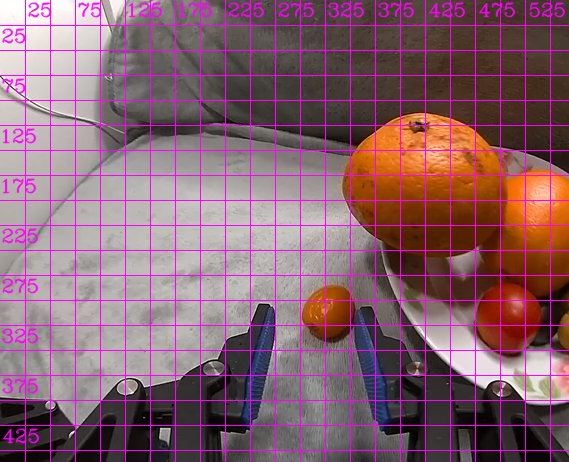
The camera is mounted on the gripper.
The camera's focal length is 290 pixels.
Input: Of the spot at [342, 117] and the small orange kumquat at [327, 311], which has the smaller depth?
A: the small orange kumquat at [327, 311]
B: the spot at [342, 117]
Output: A
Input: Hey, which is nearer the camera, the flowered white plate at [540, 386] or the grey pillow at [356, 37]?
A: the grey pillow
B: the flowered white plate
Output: B
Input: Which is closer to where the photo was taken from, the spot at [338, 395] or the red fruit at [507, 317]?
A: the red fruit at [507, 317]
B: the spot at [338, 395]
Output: A
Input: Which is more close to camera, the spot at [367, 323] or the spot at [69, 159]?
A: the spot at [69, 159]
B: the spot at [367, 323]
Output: B
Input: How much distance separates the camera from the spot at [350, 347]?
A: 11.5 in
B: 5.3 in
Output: B
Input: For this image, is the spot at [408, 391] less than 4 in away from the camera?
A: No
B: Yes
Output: B
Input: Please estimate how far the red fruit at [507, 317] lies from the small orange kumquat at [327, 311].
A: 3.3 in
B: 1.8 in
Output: A
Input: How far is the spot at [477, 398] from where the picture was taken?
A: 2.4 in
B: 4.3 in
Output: A
